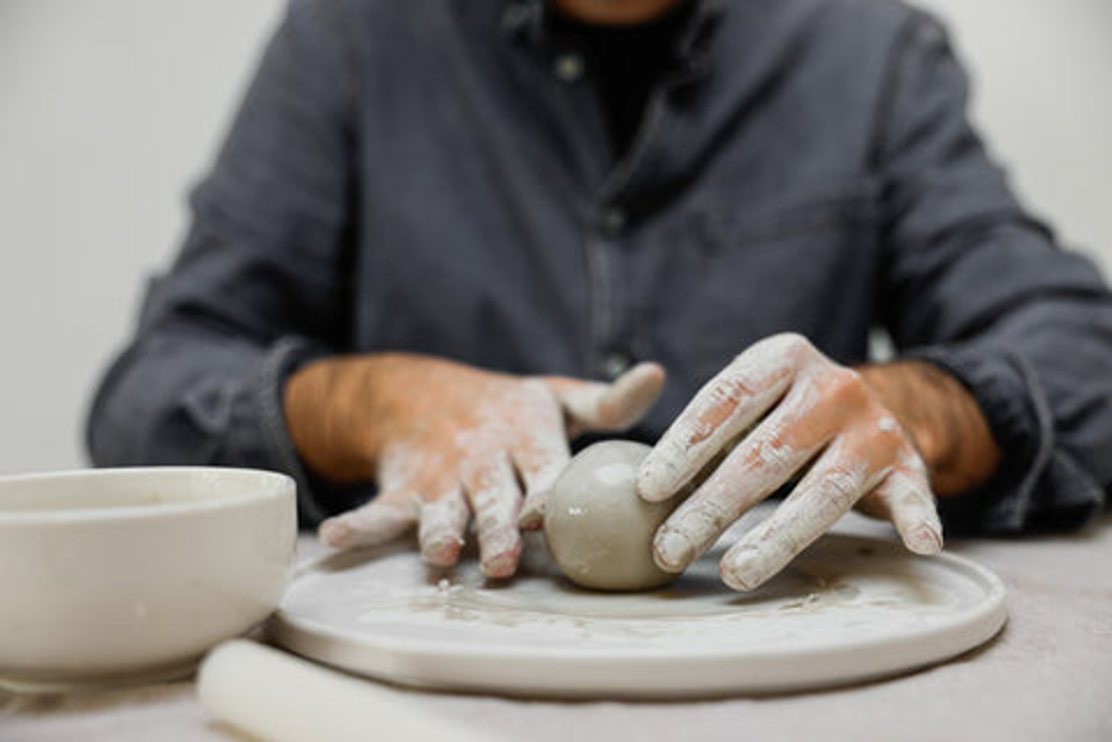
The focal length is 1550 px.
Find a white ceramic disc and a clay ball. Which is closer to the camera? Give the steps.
White ceramic disc: pixel (640, 634), depth ≈ 55.6 cm
Clay ball: pixel (605, 520), depth ≈ 62.4 cm
Comparison: 55.6 < 62.4
Closer to the camera: white ceramic disc
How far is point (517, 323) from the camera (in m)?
0.998
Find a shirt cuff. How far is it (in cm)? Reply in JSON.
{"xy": [1022, 446], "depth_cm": 79.5}
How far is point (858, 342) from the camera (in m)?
1.051
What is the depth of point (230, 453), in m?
0.842
